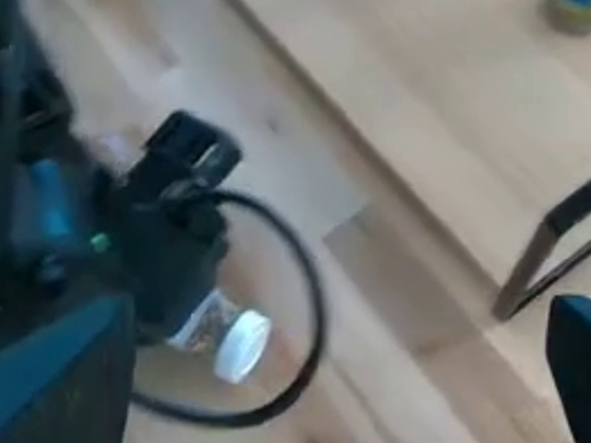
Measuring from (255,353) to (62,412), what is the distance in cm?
37.7

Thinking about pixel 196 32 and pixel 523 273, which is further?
pixel 196 32

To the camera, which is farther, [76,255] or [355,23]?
[355,23]

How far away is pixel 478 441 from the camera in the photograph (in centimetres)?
43.6

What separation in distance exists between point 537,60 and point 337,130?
139mm

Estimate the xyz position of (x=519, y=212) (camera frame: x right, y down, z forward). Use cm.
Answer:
(13.0, -0.6, 43.4)

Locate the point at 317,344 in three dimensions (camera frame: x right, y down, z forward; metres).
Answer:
(0.013, 0.077, 0.466)

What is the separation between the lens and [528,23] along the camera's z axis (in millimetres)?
476

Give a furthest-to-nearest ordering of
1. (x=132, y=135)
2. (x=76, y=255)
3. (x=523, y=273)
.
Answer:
(x=132, y=135) > (x=523, y=273) > (x=76, y=255)

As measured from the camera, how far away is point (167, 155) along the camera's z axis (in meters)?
0.411

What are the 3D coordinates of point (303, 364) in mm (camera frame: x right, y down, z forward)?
(5, 89, 465)

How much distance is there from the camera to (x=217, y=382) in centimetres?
46.8

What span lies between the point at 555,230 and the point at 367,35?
24.3 centimetres

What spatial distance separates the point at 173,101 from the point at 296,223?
136 mm

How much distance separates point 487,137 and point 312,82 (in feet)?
0.392

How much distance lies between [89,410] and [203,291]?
289mm

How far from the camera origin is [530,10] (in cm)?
47.9

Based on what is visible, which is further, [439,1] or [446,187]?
[439,1]

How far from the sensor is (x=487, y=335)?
1.497 feet

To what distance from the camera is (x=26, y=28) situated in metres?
0.293

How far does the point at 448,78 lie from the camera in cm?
47.0

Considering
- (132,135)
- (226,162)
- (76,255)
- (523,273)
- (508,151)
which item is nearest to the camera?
(76,255)

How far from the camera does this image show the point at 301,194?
1.652 feet
